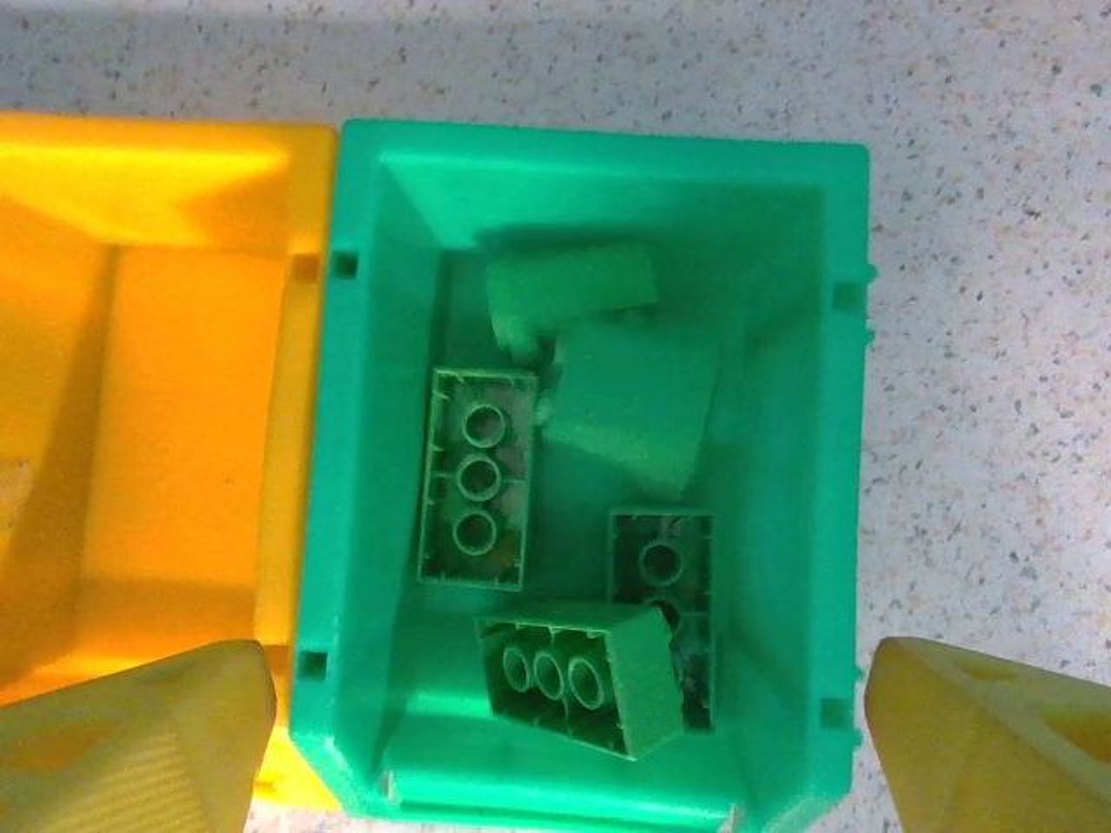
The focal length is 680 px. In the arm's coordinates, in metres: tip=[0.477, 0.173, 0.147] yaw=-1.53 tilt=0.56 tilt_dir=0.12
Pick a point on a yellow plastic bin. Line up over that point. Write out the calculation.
Yellow plastic bin: pixel (174, 382)
Where the gripper would land: (585, 574)
Error right in the image ≈ -0.142 m
Error up in the image ≈ 0.064 m
Image right, in the arm's axes = (cos(yaw), sin(yaw)) = (cos(-1.53), sin(-1.53)) = (0.041, -0.999)
Image up, in the arm's axes = (-sin(yaw), cos(yaw)) = (0.999, 0.041)
Move = error right * image right + error up * image up = -0.142 * (0.041, -0.999) + 0.064 * (0.999, 0.041) = (0.058, 0.144) m
Goal = tip + move = (0.477, 0.173) + (0.058, 0.144) = (0.535, 0.317) m
Distance to move = sqrt(0.058^2 + 0.144^2) = 0.155 m
Lined up already (within 0.02 m)? 0.155 >= 0.02, so no
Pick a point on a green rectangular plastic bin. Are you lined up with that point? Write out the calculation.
Green rectangular plastic bin: pixel (782, 347)
Where the gripper would land: (585, 574)
Error right in the image ≈ 0.052 m
Error up in the image ≈ 0.062 m
Image right, in the arm's axes = (cos(yaw), sin(yaw)) = (cos(-1.53), sin(-1.53)) = (0.041, -0.999)
Image up, in the arm's axes = (-sin(yaw), cos(yaw)) = (0.999, 0.041)
Move = error right * image right + error up * image up = 0.052 * (0.041, -0.999) + 0.062 * (0.999, 0.041) = (0.064, -0.049) m
Goal = tip + move = (0.477, 0.173) + (0.064, -0.049) = (0.541, 0.124) m
Distance to move = sqrt(0.064^2 + (-0.049)^2) = 0.081 m
Lined up (within 0.02 m)? 0.081 >= 0.02, so no
